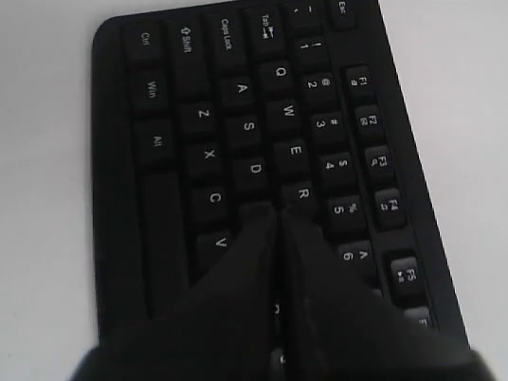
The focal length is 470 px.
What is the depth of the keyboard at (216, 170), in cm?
20.8
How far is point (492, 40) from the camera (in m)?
0.25
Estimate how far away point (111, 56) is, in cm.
21.7
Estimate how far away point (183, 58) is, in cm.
21.3
